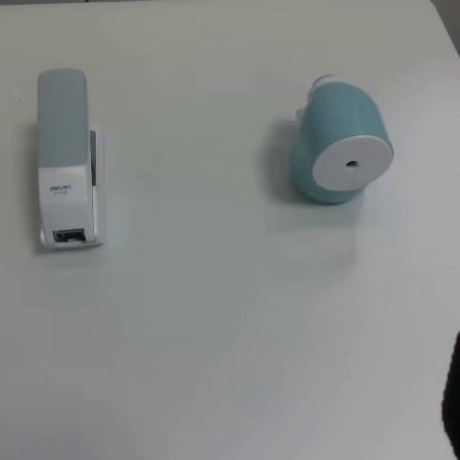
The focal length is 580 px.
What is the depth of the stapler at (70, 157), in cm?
45.9
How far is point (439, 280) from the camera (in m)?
0.440
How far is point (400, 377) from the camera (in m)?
0.394
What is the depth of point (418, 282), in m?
0.438
